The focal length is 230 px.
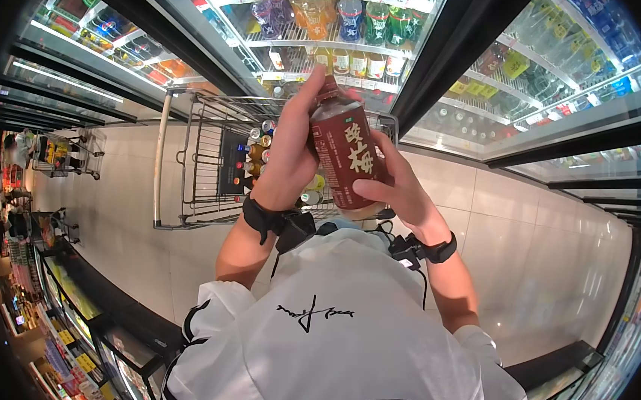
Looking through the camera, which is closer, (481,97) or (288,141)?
(288,141)

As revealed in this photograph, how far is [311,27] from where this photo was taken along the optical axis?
1.961ft

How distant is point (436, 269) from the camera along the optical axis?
1.060ft

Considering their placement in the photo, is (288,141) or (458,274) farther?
(458,274)

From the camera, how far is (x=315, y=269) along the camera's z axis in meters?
0.339

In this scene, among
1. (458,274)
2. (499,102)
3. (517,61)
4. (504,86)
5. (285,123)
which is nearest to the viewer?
(285,123)

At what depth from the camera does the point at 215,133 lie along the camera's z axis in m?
0.803

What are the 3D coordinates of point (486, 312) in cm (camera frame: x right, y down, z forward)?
(137.9, 95.1, 139.5)

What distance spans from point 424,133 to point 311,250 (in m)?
0.943

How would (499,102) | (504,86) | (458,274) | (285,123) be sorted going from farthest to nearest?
(499,102) → (504,86) → (458,274) → (285,123)

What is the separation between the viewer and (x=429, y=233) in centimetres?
28.3

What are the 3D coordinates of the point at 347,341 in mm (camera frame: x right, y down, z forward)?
(26, 139, 194)

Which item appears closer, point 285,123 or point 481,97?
point 285,123

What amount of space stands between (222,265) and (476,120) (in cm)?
135.3

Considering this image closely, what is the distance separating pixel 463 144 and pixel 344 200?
111.9 cm

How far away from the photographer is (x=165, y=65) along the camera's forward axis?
87.2 centimetres

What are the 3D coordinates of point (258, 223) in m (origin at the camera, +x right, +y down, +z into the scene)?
(-0.073, 0.028, 0.265)

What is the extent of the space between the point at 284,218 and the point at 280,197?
32 mm

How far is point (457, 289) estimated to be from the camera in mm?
313

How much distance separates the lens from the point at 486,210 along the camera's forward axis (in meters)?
1.336

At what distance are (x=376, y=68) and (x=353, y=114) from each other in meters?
0.752

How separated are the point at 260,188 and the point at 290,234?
0.217 feet

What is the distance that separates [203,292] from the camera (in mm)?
304
